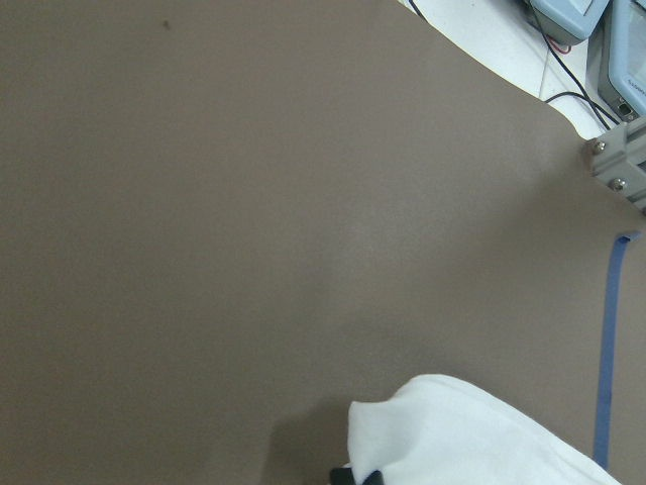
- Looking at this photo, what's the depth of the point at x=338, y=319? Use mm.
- It's about 195 millimetres away.
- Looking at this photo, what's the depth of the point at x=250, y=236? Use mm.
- It's about 191 millimetres away.
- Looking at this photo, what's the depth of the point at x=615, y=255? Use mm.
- It's about 289 millimetres away.
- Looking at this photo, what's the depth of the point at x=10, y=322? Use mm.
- It's about 146 millimetres away.
